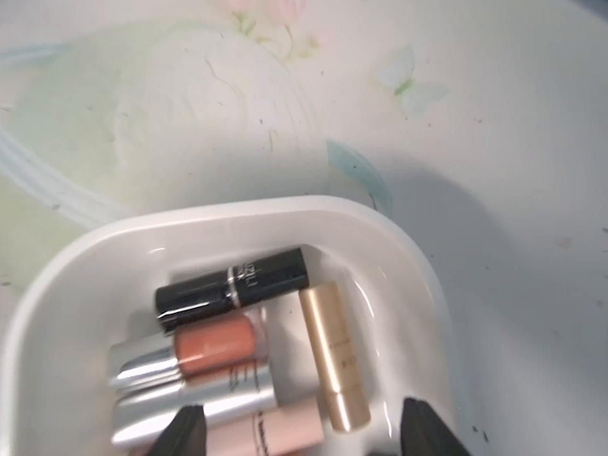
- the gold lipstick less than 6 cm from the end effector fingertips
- nope
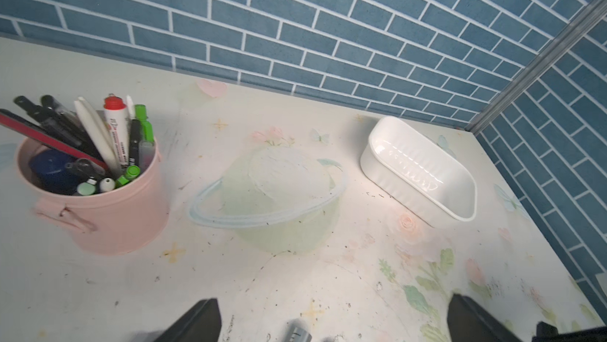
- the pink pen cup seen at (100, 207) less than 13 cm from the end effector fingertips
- nope
